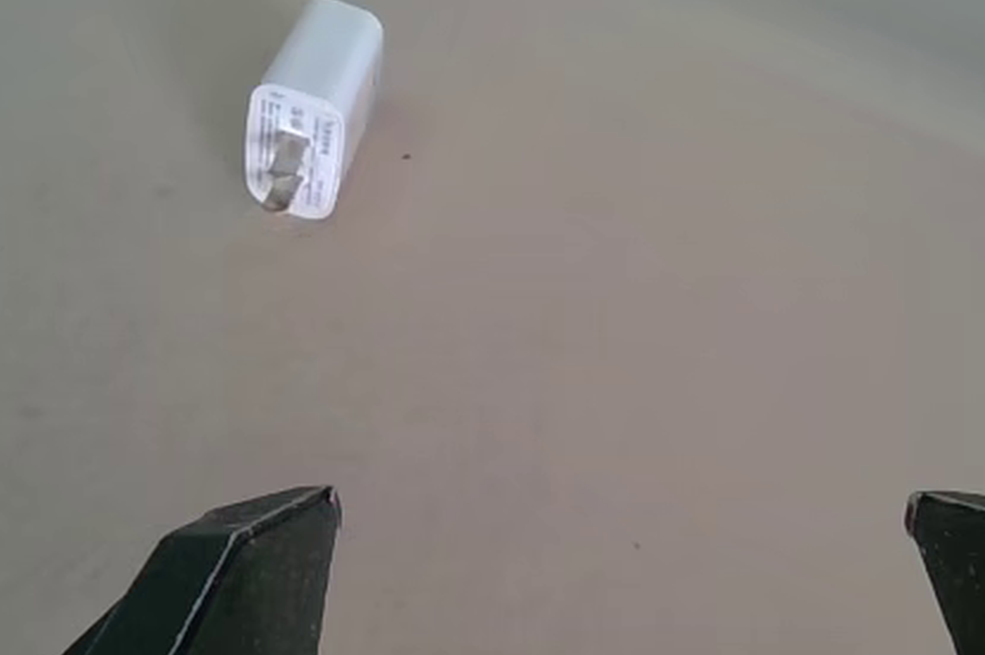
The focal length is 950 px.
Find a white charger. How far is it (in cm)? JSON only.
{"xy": [314, 96], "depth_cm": 24.2}
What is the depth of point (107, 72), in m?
0.270
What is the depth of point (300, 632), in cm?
9.0
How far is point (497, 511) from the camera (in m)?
0.228
